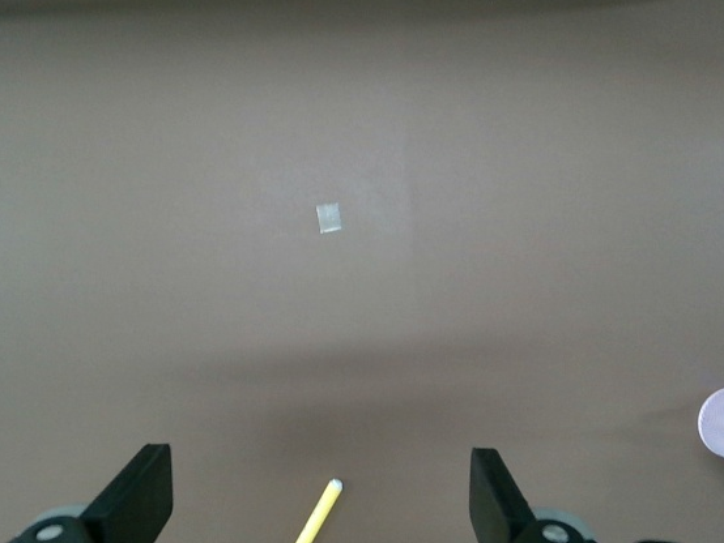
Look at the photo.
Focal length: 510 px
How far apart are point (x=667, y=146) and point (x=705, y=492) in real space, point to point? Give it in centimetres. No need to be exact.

About 40 cm, straight-line.

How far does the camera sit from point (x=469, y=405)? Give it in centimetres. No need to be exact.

57 cm from the camera.

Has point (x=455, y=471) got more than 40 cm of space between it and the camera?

yep

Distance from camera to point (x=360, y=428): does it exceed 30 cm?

yep

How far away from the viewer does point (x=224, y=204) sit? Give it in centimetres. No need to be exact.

The depth is 56 cm.

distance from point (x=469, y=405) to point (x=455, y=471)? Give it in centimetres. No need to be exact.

I'd say 8 cm.

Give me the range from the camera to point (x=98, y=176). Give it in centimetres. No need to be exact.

Roughly 56 cm from the viewpoint.

